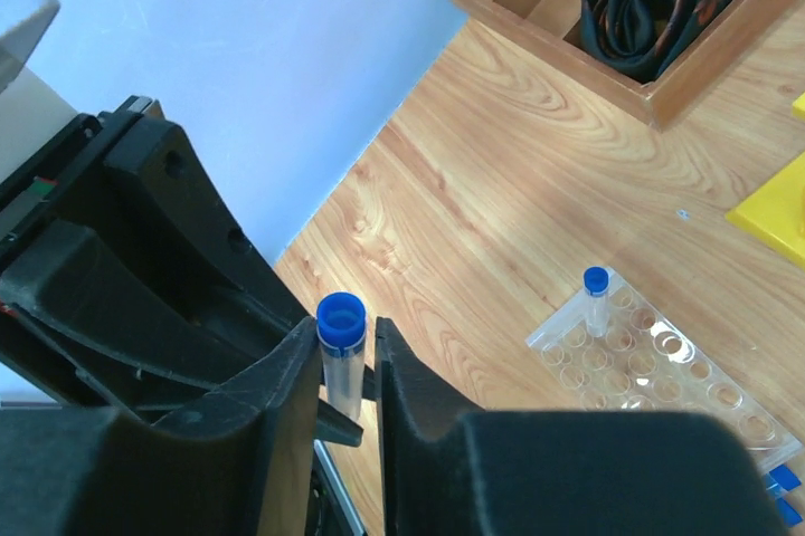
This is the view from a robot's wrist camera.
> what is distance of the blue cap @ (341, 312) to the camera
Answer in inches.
5.0in
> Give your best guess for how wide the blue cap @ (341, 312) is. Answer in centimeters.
1.2cm
